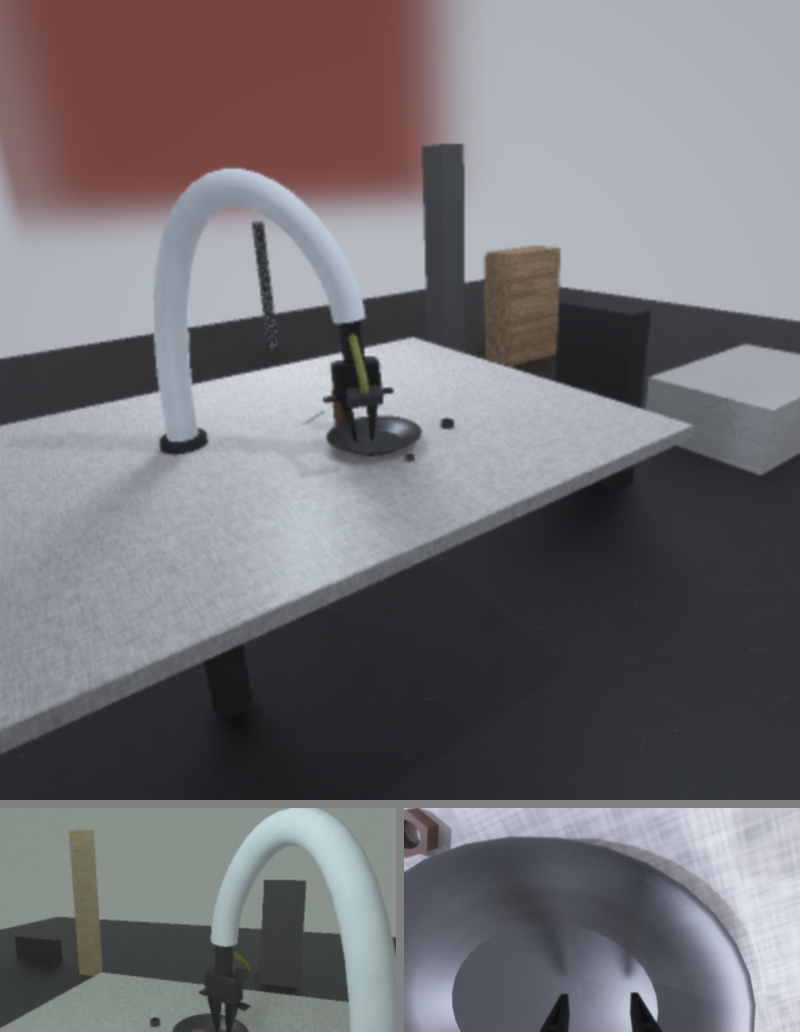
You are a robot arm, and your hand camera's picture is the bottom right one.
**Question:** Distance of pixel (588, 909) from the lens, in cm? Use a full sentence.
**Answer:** The distance from the camera to pixel (588, 909) is 12.5 centimetres.

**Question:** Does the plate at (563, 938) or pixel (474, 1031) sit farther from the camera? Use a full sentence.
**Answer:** From the camera's viewpoint, the farther of the plate at (563, 938) and pixel (474, 1031) is pixel (474, 1031).

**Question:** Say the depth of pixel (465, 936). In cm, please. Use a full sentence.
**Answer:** The distance between the lens and pixel (465, 936) is 13.2 centimetres.

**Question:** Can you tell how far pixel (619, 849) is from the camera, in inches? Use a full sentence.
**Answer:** Pixel (619, 849) has a depth from the camera of 4.8 inches.

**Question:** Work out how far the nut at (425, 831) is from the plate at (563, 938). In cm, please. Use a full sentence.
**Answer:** Going straight from the nut at (425, 831) to the plate at (563, 938) covers 6.8 centimetres.

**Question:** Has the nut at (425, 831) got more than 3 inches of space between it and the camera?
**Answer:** yes

